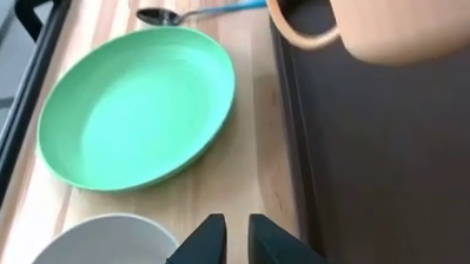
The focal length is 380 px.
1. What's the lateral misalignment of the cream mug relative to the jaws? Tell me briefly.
Estimate: 9.0 centimeters to the right.
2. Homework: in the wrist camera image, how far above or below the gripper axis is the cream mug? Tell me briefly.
The cream mug is 6.8 centimeters up.
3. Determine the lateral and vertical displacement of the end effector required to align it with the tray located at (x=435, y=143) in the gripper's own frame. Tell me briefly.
You'd move 21.5 centimeters to the right and 4.9 centimeters down.
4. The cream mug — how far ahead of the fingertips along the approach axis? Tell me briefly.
About 9.9 centimeters along the axis.
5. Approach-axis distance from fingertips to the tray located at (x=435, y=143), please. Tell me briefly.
Roughly 26.4 centimeters ahead of the tips.
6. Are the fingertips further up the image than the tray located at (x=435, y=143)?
No.
